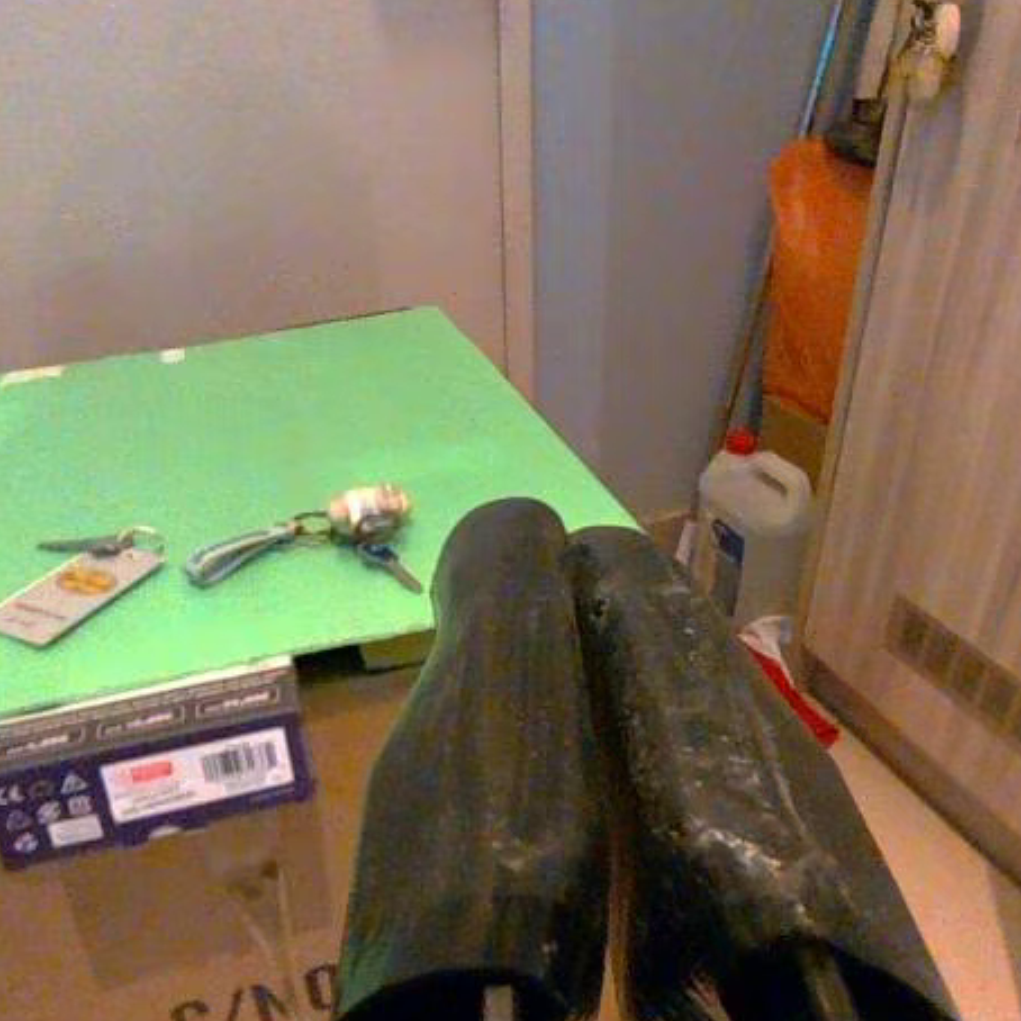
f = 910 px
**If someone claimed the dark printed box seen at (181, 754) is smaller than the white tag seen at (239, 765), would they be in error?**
yes

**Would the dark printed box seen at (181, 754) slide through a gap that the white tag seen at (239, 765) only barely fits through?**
no

